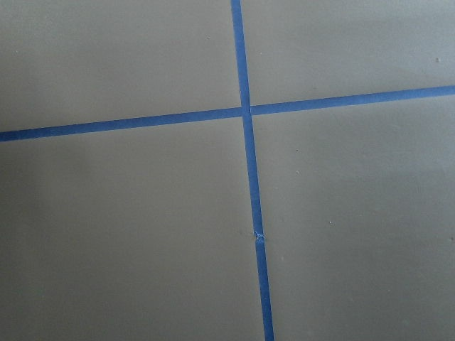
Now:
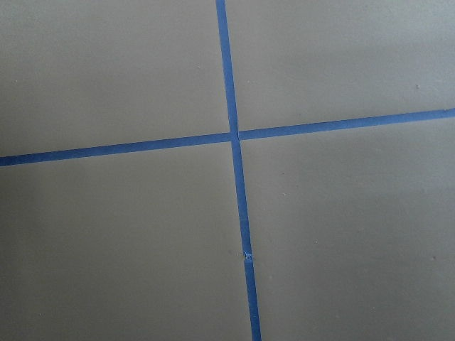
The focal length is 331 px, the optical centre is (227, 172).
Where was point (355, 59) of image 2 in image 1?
[374, 30]
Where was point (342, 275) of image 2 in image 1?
[356, 257]
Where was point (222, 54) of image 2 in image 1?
[234, 24]
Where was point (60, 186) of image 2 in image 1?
[63, 163]
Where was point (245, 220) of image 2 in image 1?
[257, 199]
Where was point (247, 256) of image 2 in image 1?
[259, 236]
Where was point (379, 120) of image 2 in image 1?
[397, 95]
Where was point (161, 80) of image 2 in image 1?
[169, 51]
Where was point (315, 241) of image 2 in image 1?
[329, 222]
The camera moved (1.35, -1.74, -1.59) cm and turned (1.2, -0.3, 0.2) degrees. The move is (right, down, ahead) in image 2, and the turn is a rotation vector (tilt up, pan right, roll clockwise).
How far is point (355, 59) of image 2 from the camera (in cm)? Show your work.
Same point in image 1: (374, 30)
Lens distortion: small
Without the rotation = (374, 30) rotated by (-1.2, 0.3, -0.2) degrees = (374, 37)
Disparity in y = 37 - 59 = -22 px
Pixels from centre = 37 - 172 = -135 px
Depth = (focal length * move down - pixels from centre * move ahead) / disparity = (331 * (-1.74) - (-135) * (-1.59)) / (-22) = (-575.94 - 214.65) / (-22) = -790.59 / (-22) = 35.9 cm
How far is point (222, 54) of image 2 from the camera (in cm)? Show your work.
Same point in image 1: (234, 24)
Lens distortion: small
Without the rotation = (234, 24) rotated by (-1.2, 0.3, -0.2) degrees = (235, 32)
Disparity in y = 32 - 54 = -22 px
Pixels from centre = 32 - 172 = -140 px
Depth = (focal length * move down - pixels from centre * move ahead) / disparity = (331 * (-1.74) - (-140) * (-1.59)) / (-22) = (-575.94 - 222.6) / (-22) = -798.54 / (-22) = 36.3 cm
